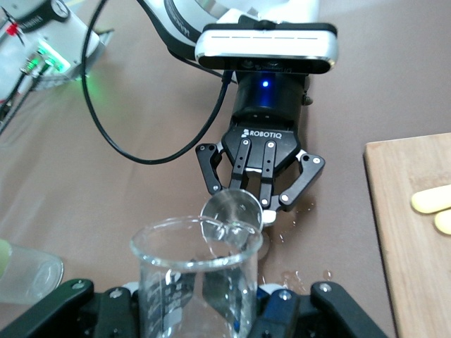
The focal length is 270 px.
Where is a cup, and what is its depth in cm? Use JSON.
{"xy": [189, 279], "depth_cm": 10.1}
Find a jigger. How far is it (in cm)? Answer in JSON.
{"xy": [232, 210], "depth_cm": 21.0}
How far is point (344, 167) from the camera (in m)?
0.334
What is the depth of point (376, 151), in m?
0.310
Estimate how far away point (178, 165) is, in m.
0.431
